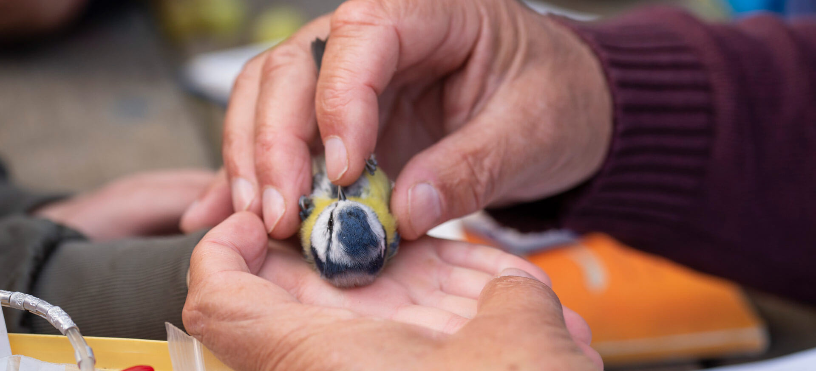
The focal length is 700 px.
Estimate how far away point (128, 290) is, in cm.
20.6
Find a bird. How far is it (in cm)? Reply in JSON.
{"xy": [347, 219], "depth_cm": 20.4}
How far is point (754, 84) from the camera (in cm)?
29.2
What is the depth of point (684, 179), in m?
0.288
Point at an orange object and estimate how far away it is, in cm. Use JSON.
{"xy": [650, 302], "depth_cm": 33.6}
